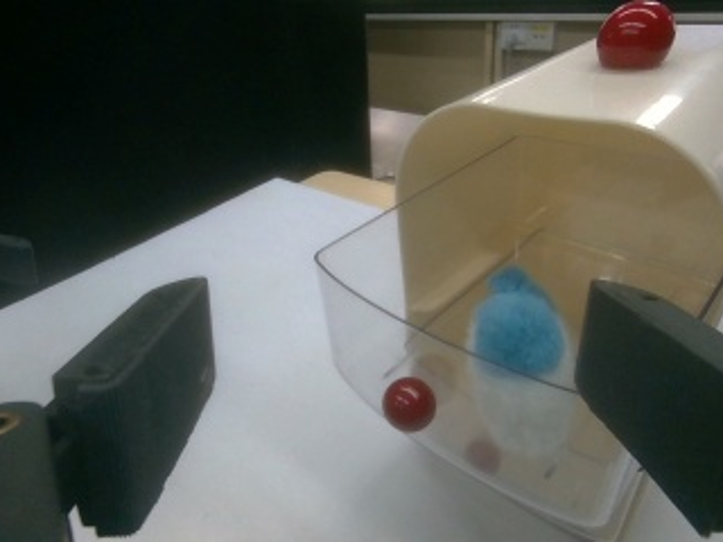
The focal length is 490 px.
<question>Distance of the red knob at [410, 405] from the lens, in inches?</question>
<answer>6.1 inches</answer>
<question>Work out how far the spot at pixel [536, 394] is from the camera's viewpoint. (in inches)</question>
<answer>5.2 inches</answer>
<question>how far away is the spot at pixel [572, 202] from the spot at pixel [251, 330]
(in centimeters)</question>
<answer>26.8 centimeters</answer>
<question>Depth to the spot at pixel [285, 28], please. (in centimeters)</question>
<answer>113.6 centimeters</answer>
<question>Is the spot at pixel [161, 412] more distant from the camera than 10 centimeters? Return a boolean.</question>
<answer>false</answer>
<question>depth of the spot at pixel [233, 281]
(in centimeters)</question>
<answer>48.5 centimeters</answer>
